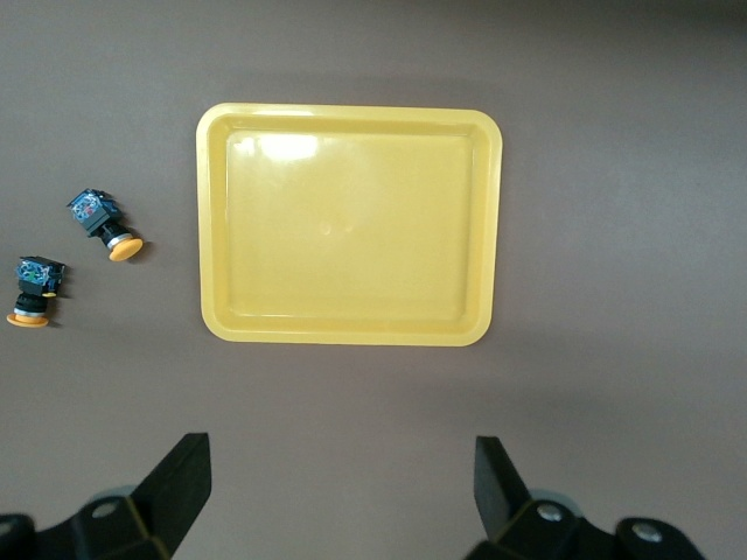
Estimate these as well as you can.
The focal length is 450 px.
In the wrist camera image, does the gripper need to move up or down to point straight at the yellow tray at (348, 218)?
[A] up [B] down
A
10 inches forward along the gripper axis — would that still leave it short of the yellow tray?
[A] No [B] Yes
B
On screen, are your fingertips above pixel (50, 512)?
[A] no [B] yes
B
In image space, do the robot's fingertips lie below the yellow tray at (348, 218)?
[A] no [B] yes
B
